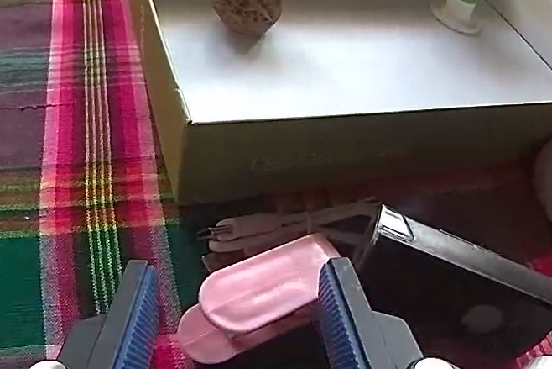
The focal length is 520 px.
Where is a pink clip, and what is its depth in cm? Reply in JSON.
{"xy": [253, 301], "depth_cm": 12.0}
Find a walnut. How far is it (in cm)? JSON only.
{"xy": [248, 2], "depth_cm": 21.8}
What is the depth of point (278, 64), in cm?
22.3
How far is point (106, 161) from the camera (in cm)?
17.3
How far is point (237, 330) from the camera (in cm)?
11.4
